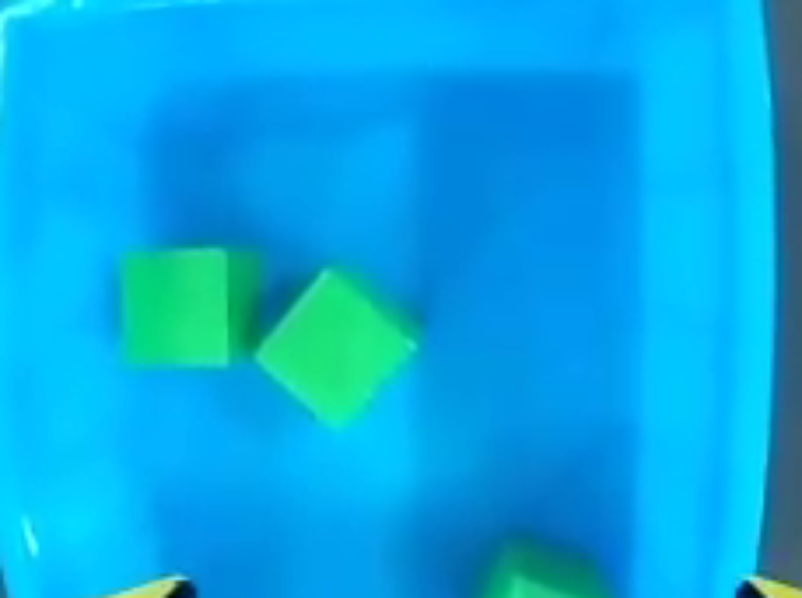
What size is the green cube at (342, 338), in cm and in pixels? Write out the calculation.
True size: about 3.1 cm
Endpoints: (292, 394), (377, 301)
Size in pixels = sqrt((377 - 292)^2 + (394 - 301)^2) = 126 px
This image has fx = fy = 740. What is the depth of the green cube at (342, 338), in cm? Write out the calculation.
Distance from the camera = focal length * true size / size in pixels = 740 * 3.1 / 126 = 18.2 cm
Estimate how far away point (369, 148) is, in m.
0.200
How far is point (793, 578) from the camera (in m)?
0.221
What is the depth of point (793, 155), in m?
0.208
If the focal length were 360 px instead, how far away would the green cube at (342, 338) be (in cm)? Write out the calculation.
Distance from the camera = focal length * true size / size in pixels = 360 * 3.1 / 126 = 8.9 cm
